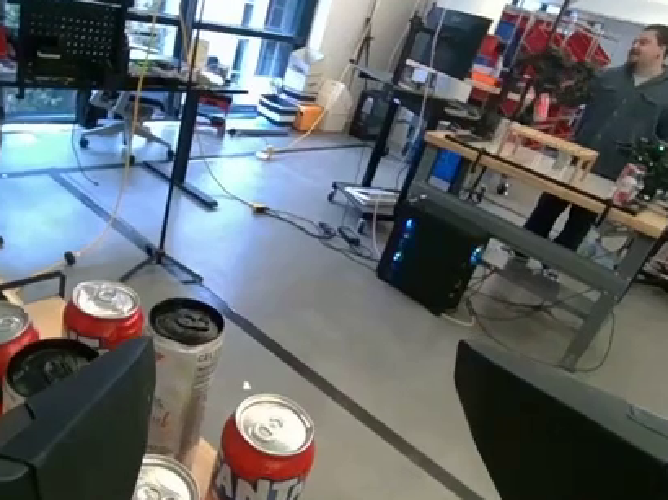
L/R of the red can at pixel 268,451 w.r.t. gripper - left
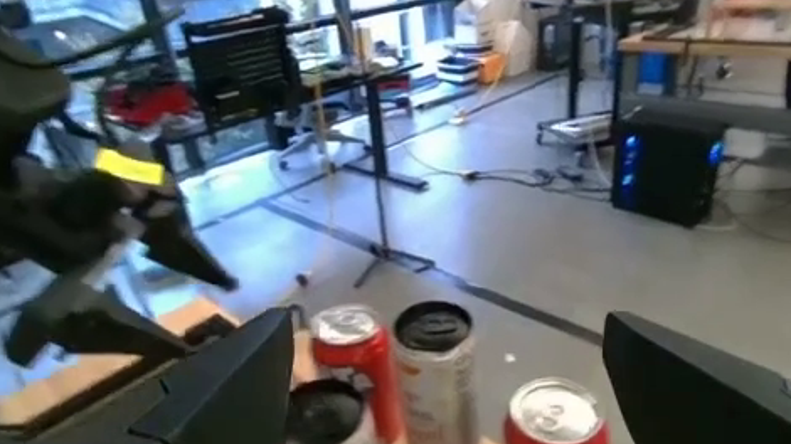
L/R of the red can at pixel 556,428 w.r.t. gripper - right
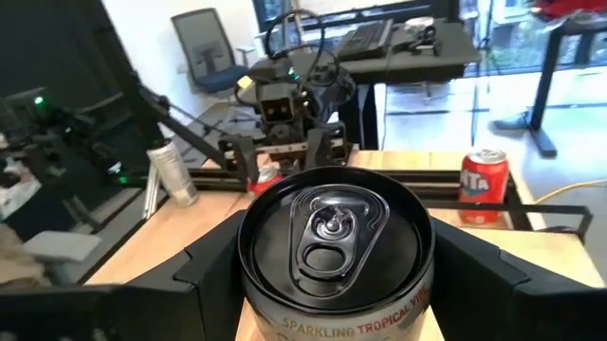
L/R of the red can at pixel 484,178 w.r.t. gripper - right
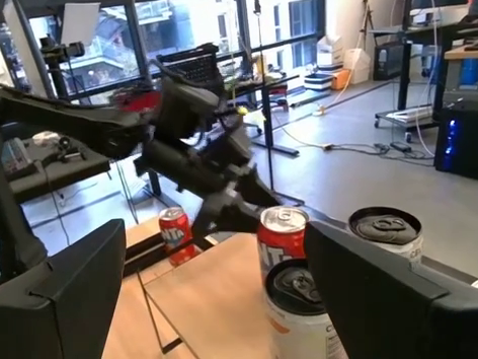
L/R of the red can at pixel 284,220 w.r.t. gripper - right
